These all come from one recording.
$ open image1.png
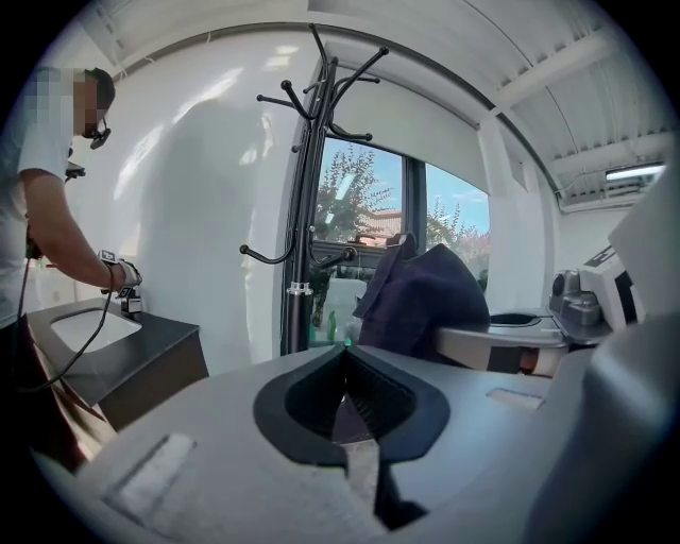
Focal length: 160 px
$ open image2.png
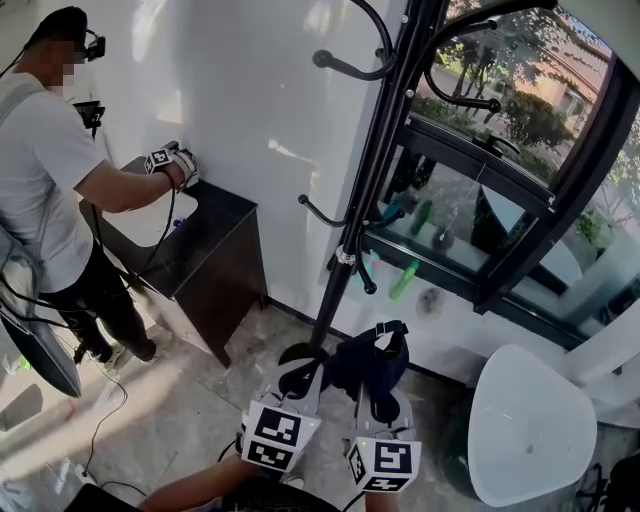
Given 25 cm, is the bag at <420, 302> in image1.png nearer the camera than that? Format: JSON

{"answer": true}

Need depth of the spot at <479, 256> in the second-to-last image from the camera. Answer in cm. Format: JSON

{"answer_cm": 112.5}

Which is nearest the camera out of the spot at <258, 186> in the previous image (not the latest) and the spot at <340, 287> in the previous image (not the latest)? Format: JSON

{"answer": "spot at <258, 186> in the previous image (not the latest)"}

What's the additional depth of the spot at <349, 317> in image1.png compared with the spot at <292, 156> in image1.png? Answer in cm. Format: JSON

{"answer_cm": 59.7}

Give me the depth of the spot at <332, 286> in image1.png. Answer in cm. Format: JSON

{"answer_cm": 107.5}

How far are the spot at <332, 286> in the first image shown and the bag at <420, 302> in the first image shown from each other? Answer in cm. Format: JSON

{"answer_cm": 97.5}

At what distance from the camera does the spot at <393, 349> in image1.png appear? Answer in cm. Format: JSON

{"answer_cm": 10.8}

